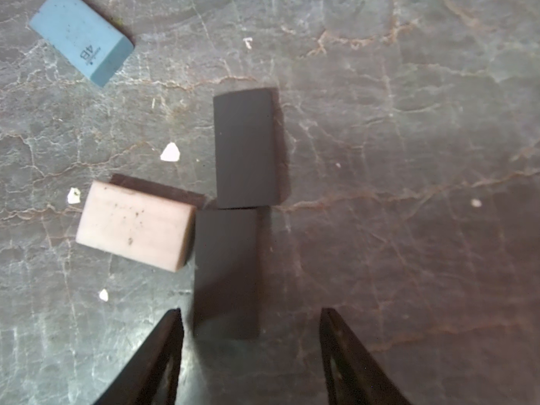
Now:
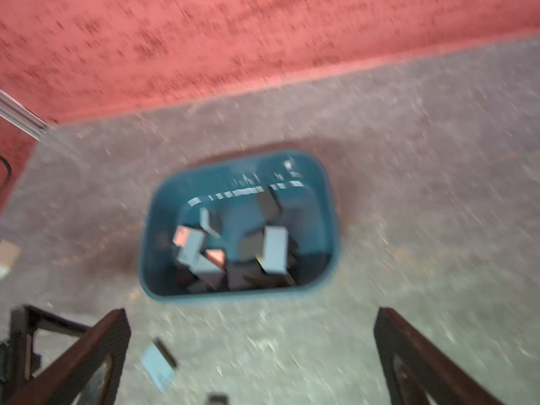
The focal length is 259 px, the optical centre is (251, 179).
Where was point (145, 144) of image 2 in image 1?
out of view
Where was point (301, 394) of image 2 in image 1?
[471, 72]
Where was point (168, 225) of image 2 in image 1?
out of view
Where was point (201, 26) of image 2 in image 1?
out of view
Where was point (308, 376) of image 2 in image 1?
[490, 37]
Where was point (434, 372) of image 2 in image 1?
on the gripper
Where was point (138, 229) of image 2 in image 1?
out of view
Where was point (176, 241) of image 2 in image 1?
out of view
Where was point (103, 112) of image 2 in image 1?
out of view
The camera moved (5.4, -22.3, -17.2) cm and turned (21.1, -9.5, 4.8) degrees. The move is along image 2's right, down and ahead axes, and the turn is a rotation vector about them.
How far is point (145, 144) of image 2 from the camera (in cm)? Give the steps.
In image 1: out of view, so can't triangulate
Depth by eye: about 52.1 cm
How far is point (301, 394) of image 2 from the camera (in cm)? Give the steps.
In image 1: (471, 72)
Lens distortion: small, but non-square pixels can throw off triangulation
Depth by eye: about 27.4 cm
